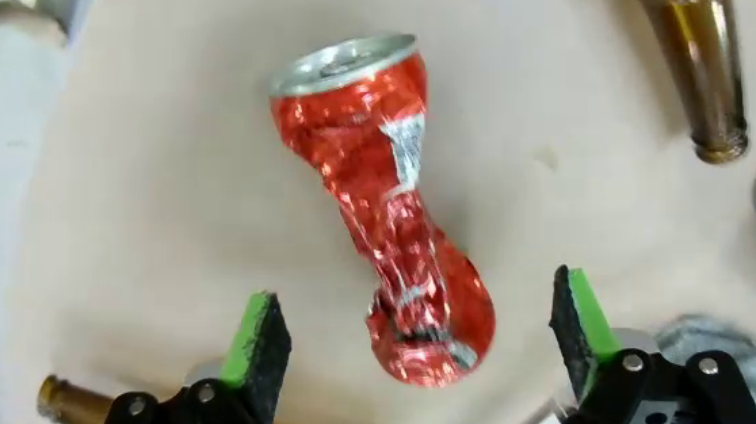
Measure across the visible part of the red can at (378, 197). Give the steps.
Real span ≈ 12.9 cm
Endpoints: (335, 45), (433, 387)
Span in pixels = √((433 − 335)² + (387 − 45)²) = 356 px
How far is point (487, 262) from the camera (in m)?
0.213
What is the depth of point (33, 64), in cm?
92.9
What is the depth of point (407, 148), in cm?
14.5
